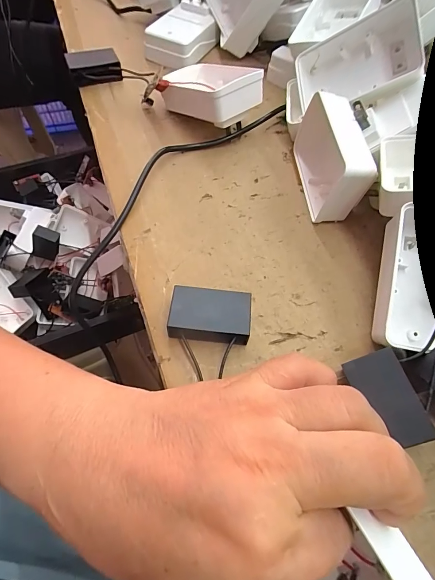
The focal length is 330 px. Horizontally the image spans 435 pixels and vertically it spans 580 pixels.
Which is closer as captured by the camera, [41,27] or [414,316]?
[414,316]

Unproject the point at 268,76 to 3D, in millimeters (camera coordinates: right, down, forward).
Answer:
(54, -226, 353)

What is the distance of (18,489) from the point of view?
4.83 inches

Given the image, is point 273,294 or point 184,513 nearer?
point 184,513

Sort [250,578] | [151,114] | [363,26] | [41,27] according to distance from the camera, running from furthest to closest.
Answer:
[41,27], [151,114], [363,26], [250,578]

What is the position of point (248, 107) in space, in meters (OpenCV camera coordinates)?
(0.026, -0.153, 0.280)

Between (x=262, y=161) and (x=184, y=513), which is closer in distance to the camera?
(x=184, y=513)

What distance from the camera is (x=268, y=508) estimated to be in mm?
97

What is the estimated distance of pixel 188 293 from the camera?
205 millimetres

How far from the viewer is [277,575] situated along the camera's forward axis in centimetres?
9.4

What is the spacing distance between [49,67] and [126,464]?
723mm

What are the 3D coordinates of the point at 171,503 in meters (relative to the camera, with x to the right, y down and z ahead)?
(-0.014, 0.065, 0.103)

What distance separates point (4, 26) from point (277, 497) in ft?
3.040

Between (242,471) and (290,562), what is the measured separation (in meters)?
0.028

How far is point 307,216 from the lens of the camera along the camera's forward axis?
0.264m

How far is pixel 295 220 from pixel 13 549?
0.367 m

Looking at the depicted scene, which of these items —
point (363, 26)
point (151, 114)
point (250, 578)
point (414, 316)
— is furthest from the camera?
point (151, 114)

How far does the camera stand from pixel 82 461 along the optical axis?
0.119m

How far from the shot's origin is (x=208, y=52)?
1.239 ft

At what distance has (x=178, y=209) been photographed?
0.263m

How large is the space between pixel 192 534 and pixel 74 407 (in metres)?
0.066

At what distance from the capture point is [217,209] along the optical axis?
0.264 meters

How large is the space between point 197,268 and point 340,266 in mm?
103
